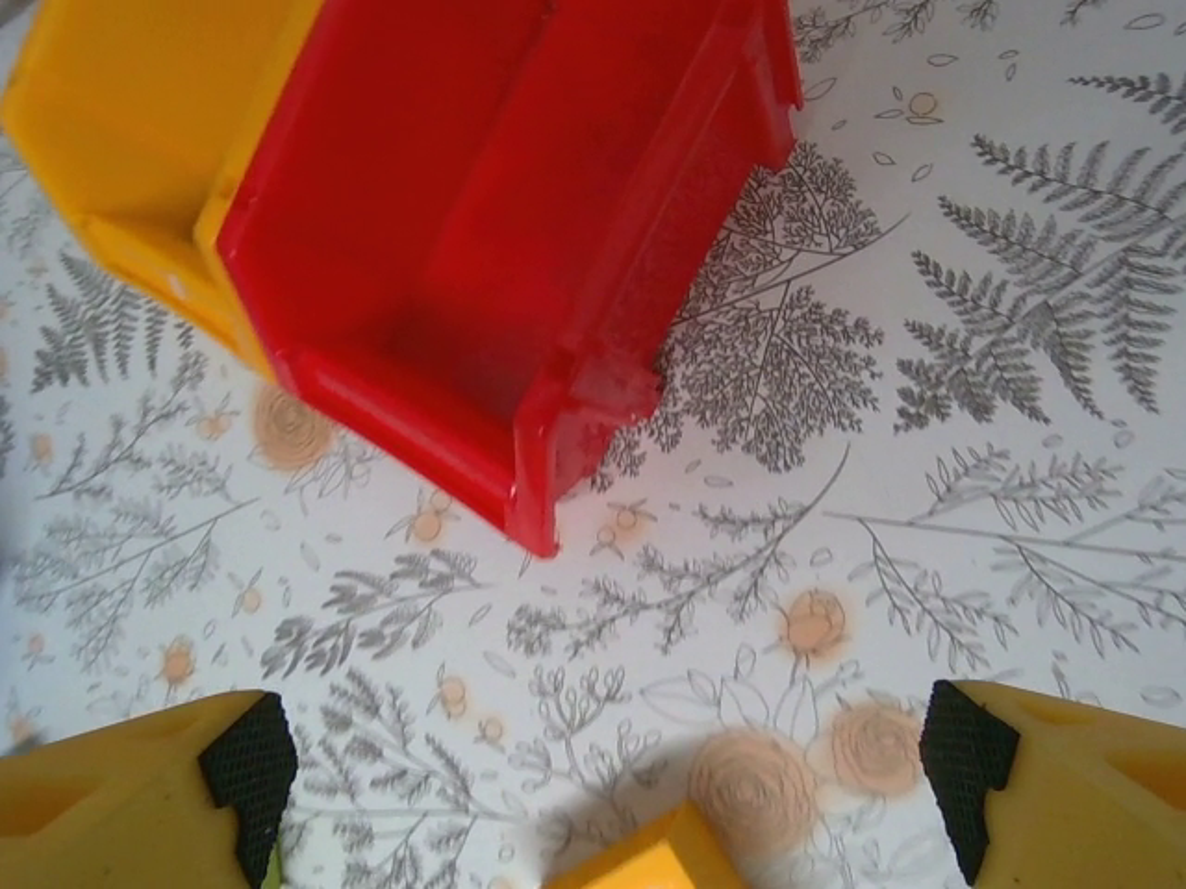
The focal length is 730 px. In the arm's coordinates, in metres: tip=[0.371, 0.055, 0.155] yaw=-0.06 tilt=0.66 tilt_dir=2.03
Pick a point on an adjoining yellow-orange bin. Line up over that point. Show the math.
Adjoining yellow-orange bin: pixel (138, 100)
Spot straight below the gripper: (767, 607)
Gap right in the picture ≈ -0.219 m
Gap up in the picture ≈ 0.189 m
Picture right, in the arm's axes = (cos(yaw), sin(yaw)) = (cos(-0.06), sin(-0.06)) = (0.998, -0.060)
Picture up, in the arm's axes = (-sin(yaw), cos(yaw)) = (0.060, 0.998)
Move = gap right × picture right + gap up × picture up = -0.219 × (0.998, -0.060) + 0.189 × (0.060, 0.998) = (-0.207, 0.202) m
Target = tip + move = (0.371, 0.055) + (-0.207, 0.202) = (0.164, 0.257) m
Length of the move = √((-0.207)² + 0.202²) = 0.289 m
Lined up to begin with (within 0.02 m)? 0.289 ≥ 0.02, so no
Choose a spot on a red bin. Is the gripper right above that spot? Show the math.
Red bin: pixel (488, 193)
Spot straight below the gripper: (767, 607)
Gap right in the picture ≈ -0.093 m
Gap up in the picture ≈ 0.149 m
Picture right, in the arm's axes = (cos(yaw), sin(yaw)) = (cos(-0.06), sin(-0.06)) = (0.998, -0.060)
Picture up, in the arm's axes = (-sin(yaw), cos(yaw)) = (0.060, 0.998)
Move = gap right × picture right + gap up × picture up = -0.093 × (0.998, -0.060) + 0.149 × (0.060, 0.998) = (-0.084, 0.154) m
Target = tip + move = (0.371, 0.055) + (-0.084, 0.154) = (0.287, 0.209) m
Length of the move = √((-0.084)² + 0.154²) = 0.175 m
Lined up (within 0.02 m)? 0.175 ≥ 0.02, so no
